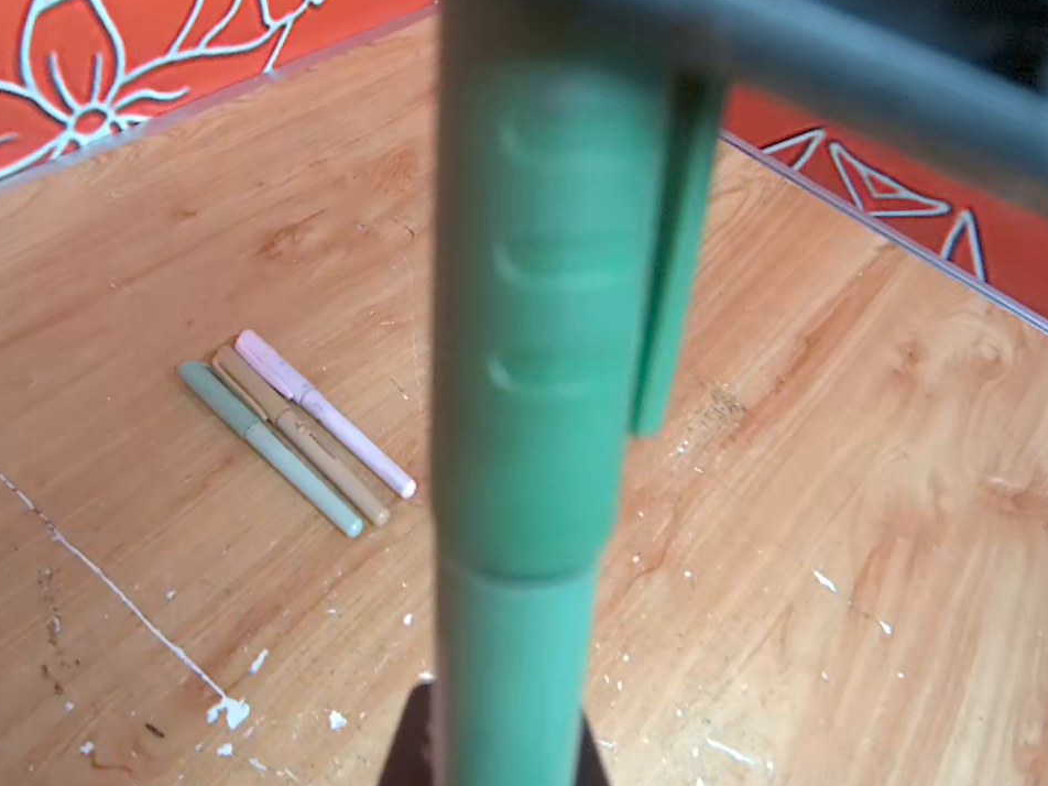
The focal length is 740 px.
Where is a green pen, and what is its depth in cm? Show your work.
Location: (206, 383)
Endpoints: (183, 363), (361, 532)
Size in the image = sqrt((361 - 183)**2 + (532 - 363)**2) = 245 px
Actual size ~ 13.9 cm
Depth = focal length * actual size / size in the image = 740 * 13.9 / 245 = 42.0 cm
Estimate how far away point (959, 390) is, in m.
0.492
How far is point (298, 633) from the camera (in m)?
0.343
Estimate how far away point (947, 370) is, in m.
0.501
